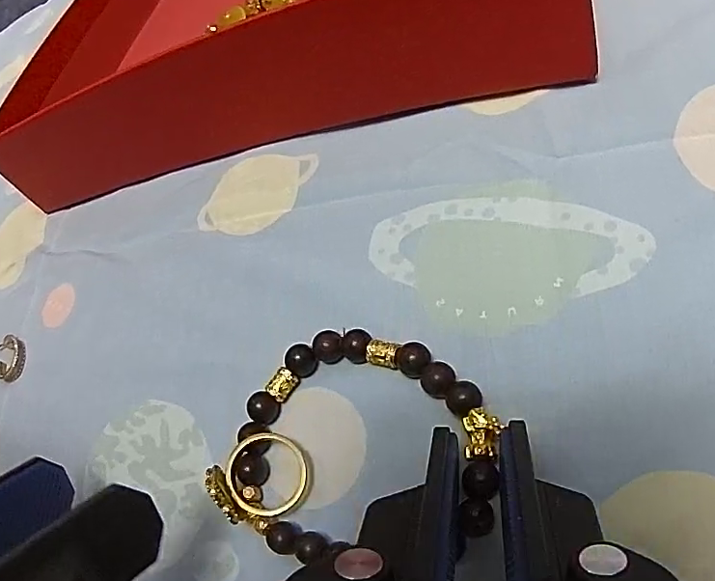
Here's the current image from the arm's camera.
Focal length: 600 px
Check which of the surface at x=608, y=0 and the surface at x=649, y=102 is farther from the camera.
The surface at x=608, y=0.
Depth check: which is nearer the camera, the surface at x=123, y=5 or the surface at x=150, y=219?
The surface at x=150, y=219.
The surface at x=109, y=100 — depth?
18.7 cm.
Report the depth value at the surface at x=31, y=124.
19.7 cm.
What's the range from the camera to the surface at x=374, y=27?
15.6 cm.
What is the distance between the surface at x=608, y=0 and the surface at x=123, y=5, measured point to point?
26.2 cm.
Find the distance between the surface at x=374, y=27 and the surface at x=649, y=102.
8.2 cm.
